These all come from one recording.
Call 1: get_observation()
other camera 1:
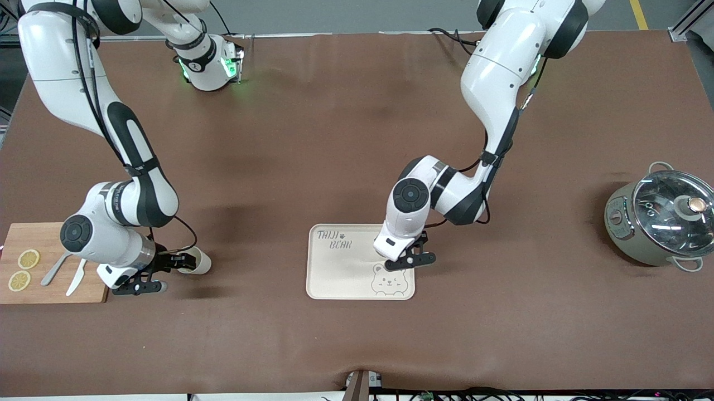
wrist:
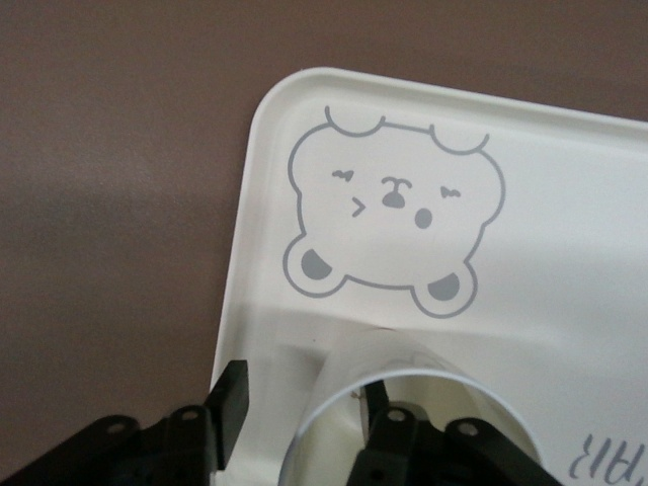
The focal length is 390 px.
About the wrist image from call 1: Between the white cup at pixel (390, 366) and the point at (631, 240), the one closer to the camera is the white cup at pixel (390, 366).
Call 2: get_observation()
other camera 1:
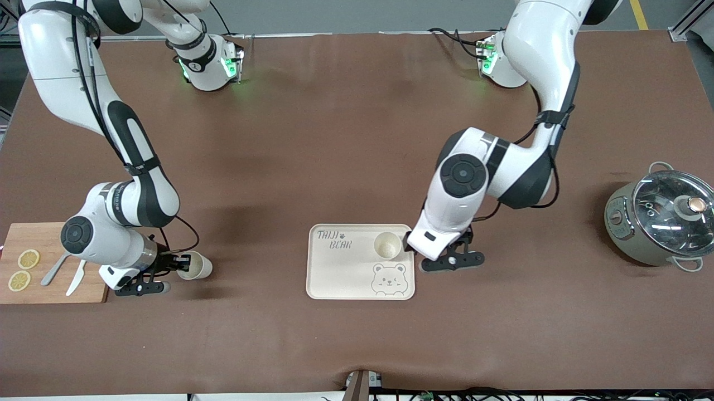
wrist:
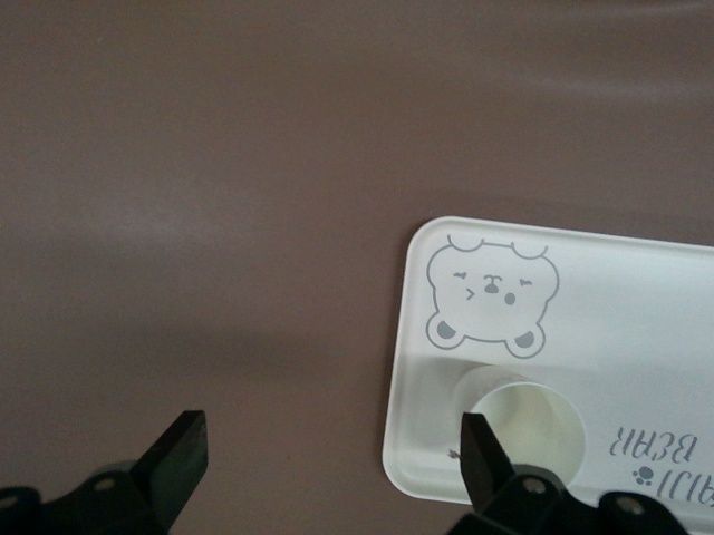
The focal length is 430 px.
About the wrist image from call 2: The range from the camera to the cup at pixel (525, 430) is 34 cm.
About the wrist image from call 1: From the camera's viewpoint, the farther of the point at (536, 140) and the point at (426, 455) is the point at (536, 140).
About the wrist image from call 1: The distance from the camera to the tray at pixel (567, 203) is 19 cm.
